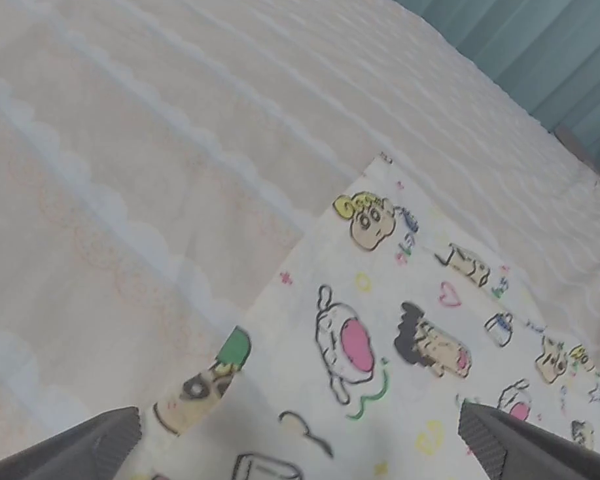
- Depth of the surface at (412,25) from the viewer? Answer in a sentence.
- The surface at (412,25) has a depth from the camera of 0.798 m.
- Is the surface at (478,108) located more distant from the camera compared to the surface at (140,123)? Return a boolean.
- true
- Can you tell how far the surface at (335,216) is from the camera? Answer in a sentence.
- The camera's distance to the surface at (335,216) comes out to 0.212 m.
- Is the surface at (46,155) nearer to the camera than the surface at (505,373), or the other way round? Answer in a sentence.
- Comparing how far the surface at (505,373) and the surface at (46,155) are from the camera, the nearer is the surface at (46,155).
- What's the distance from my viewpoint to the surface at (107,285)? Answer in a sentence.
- The surface at (107,285) sits 0.132 m from the camera.
